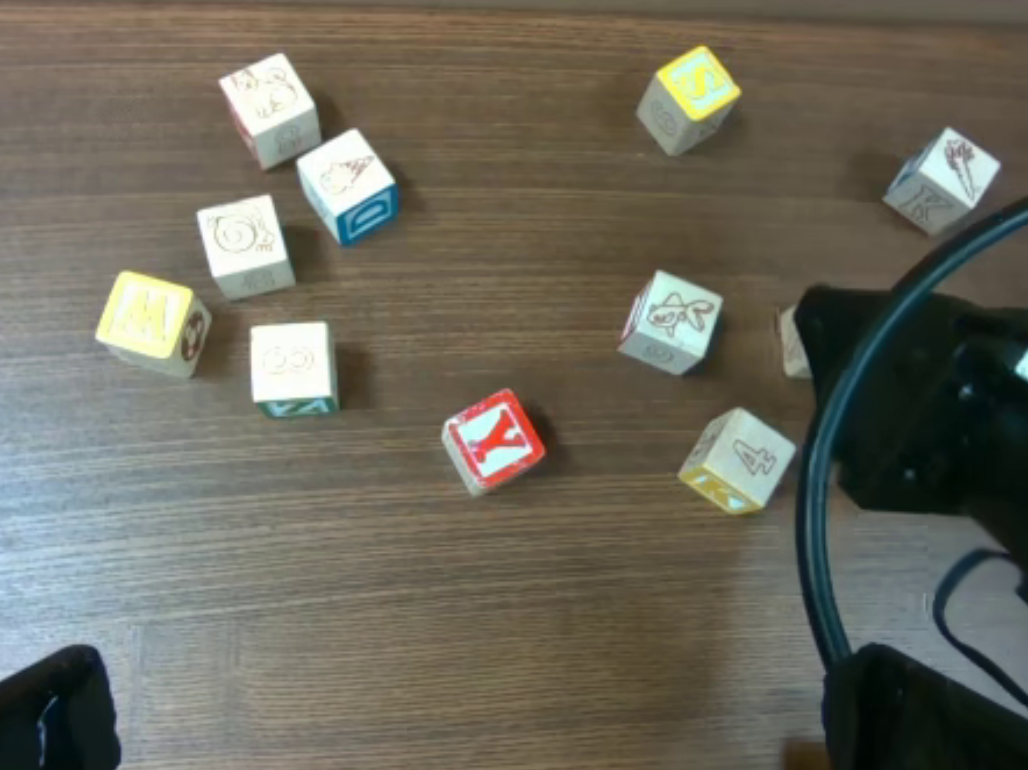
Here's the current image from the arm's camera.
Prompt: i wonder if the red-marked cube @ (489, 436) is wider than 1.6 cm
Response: yes

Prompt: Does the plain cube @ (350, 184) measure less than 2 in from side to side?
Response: yes

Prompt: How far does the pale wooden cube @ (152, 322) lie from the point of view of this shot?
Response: ~28.9 cm

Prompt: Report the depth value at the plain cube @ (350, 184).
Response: ~30.9 cm

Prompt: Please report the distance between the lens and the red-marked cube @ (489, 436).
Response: ~29.1 cm

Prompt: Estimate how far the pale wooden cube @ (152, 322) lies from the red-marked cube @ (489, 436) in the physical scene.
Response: ~13.7 cm

